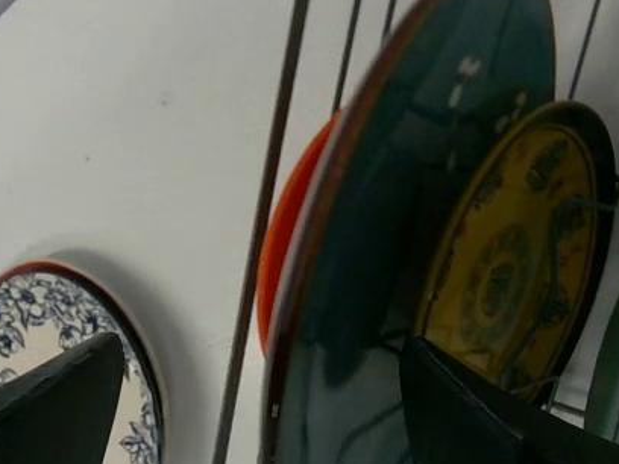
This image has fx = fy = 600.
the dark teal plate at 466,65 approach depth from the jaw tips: 59 mm
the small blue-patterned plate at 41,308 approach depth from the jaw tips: 183 mm
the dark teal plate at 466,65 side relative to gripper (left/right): Right
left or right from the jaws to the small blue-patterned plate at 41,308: Left
